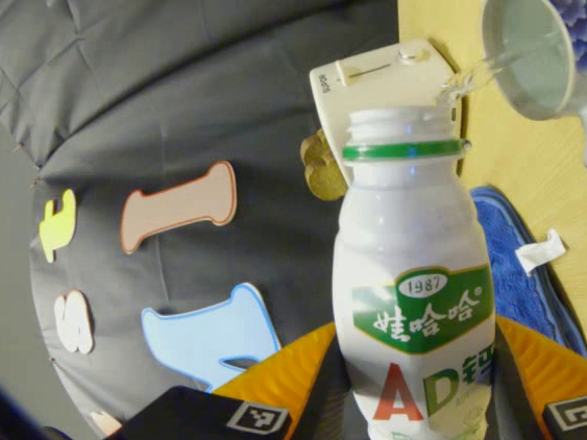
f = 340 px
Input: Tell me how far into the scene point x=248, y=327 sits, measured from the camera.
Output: 51.5 cm
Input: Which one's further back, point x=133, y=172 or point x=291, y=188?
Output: point x=133, y=172
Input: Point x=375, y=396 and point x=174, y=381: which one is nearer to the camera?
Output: point x=375, y=396
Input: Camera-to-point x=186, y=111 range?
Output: 71.7 cm
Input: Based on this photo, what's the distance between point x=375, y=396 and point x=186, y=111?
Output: 75.8 cm
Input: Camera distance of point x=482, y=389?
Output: 10.0 cm
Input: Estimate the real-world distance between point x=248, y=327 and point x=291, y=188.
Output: 27.8 cm
